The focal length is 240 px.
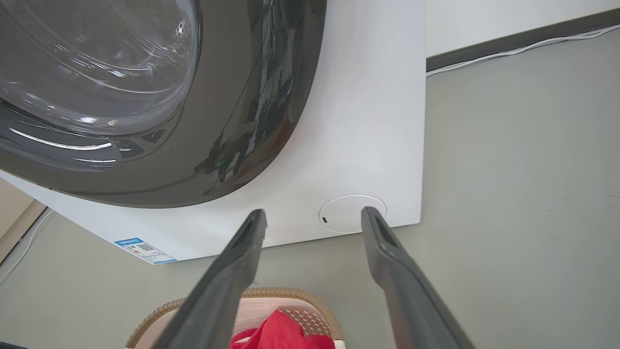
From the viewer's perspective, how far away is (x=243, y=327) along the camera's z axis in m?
0.336

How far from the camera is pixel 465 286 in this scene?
0.358 metres

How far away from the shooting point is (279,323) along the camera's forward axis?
0.996ft

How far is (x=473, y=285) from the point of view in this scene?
356 mm

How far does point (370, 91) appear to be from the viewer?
9.53 inches

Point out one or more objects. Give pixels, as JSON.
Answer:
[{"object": "white washing machine", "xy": [367, 121]}, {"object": "basket", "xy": [271, 293]}, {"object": "dark round door", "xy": [145, 96]}]

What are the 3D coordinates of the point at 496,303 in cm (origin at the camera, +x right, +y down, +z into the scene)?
(26.8, 18.3, 33.1)

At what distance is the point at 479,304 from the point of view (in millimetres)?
339

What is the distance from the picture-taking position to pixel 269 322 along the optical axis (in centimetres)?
30.7

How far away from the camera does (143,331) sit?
0.321m
